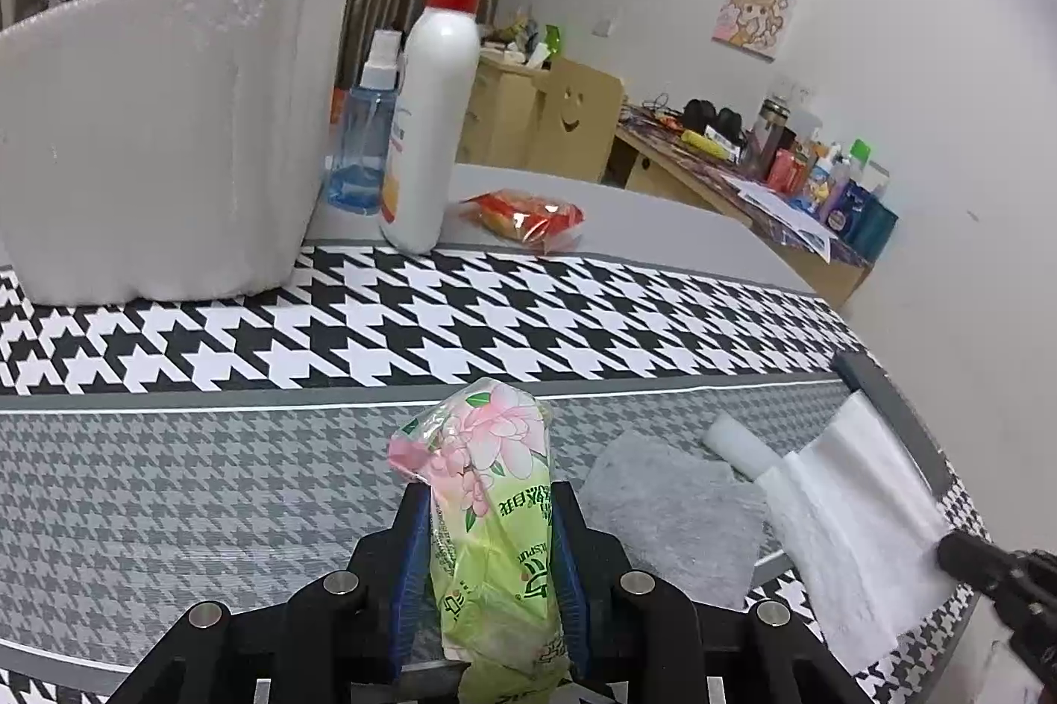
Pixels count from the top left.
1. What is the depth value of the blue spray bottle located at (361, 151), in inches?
10.6 inches
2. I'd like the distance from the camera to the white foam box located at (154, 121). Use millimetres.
126 millimetres
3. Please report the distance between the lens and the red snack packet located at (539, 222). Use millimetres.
297 millimetres
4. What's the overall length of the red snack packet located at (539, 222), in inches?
3.4 inches
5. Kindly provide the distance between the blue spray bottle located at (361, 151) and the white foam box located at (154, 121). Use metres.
0.160 metres
